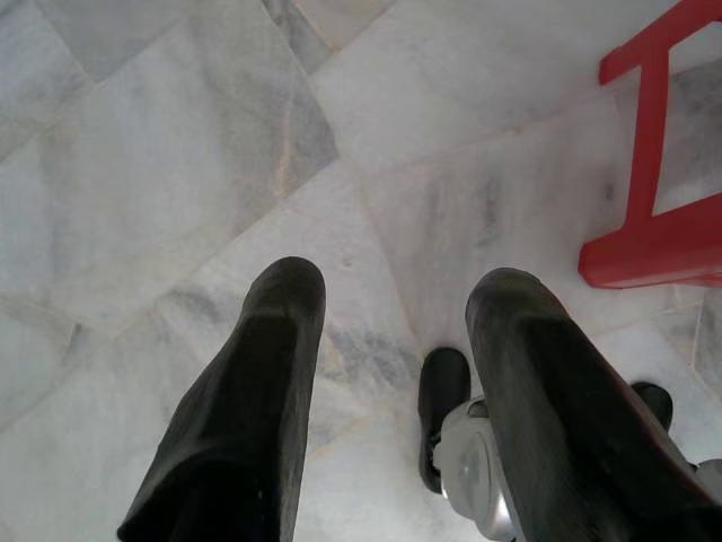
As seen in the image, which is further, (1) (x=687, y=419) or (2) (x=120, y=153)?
(2) (x=120, y=153)

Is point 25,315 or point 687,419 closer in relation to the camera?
point 687,419

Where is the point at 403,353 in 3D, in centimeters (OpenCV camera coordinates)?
(5.3, 11.6, 67.0)

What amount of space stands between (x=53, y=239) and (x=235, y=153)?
324 mm

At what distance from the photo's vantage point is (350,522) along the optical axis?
669mm

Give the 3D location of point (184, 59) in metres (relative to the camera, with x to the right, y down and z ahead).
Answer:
(-0.286, -0.337, 0.711)

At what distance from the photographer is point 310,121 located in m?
0.690

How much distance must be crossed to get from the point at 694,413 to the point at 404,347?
16.37 inches

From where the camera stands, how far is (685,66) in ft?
2.142

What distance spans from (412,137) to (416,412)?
15.89 inches

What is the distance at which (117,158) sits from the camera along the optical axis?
71.7 centimetres

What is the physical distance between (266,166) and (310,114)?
10.3cm

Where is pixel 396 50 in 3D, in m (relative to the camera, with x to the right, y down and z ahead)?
(0.044, -0.336, 0.684)

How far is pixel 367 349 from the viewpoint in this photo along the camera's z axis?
0.674 m

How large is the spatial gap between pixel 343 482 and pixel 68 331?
0.486 metres

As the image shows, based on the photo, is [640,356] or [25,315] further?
[25,315]

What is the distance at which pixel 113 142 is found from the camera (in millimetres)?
719

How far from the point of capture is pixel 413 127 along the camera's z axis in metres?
0.678

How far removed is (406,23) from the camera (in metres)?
0.684

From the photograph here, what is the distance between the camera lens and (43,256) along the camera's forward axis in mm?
721

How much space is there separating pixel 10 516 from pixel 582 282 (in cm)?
93.7
